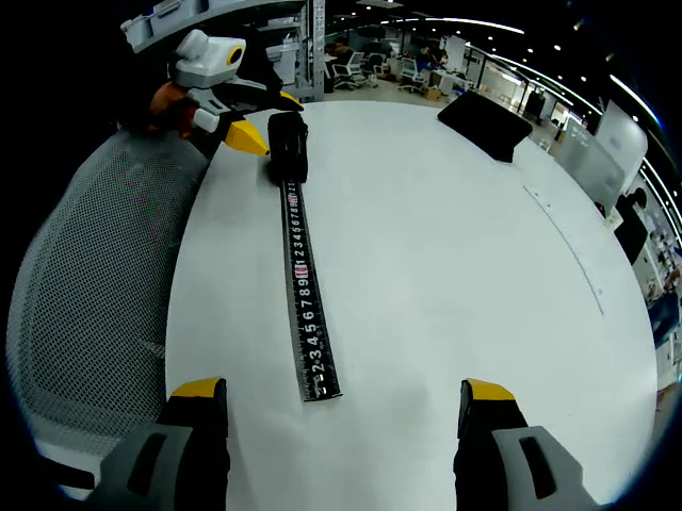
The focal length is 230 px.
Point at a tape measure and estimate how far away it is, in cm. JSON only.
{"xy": [318, 380], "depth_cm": 13.9}
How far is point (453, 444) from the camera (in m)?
0.116
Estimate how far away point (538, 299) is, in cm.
17.6
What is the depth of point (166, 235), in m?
0.216
